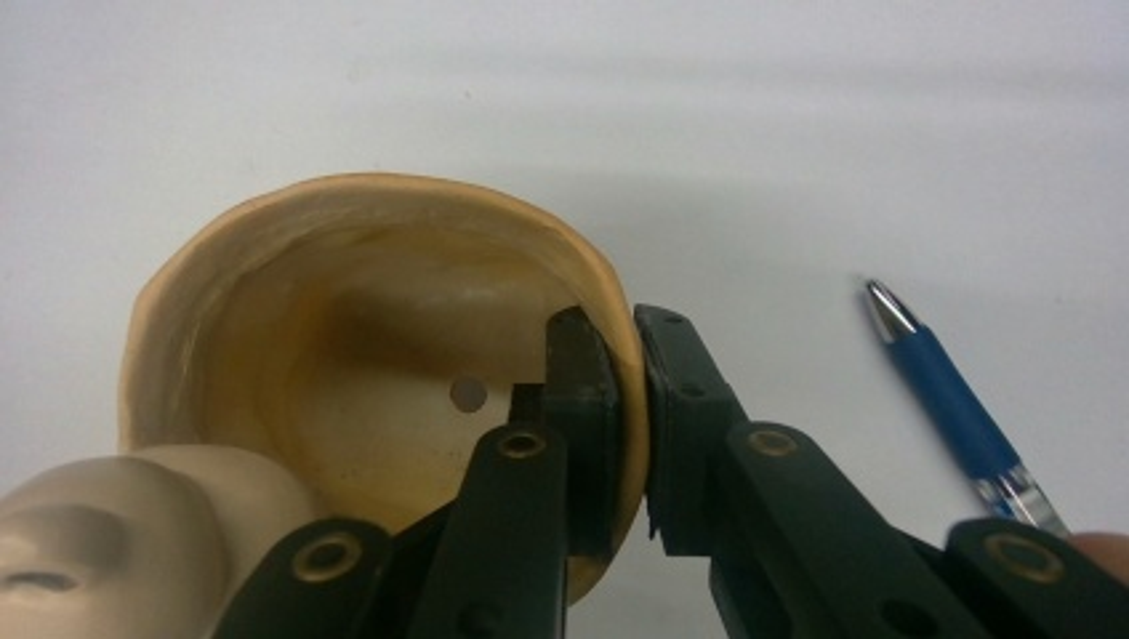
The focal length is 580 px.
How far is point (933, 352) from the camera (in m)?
0.143
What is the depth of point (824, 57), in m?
0.168
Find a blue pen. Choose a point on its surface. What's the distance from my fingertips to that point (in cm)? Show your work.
Where the fingertips would meet: pixel (609, 362), depth: about 11.2 cm
Blue pen: pixel (949, 406), depth: about 14.1 cm
Forward = object depth - fingertip depth = 14.1 - 11.2 = 2.9 cm
Right of the fingertips: about 8.6 cm
Down from the fingertips: about 1.3 cm
Distance = sqrt(forward^2 + right^2 + down^2) = sqrt(2.9^2 + 8.6^2 + 1.3^2) = 9.2 cm
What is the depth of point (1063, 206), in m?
0.149
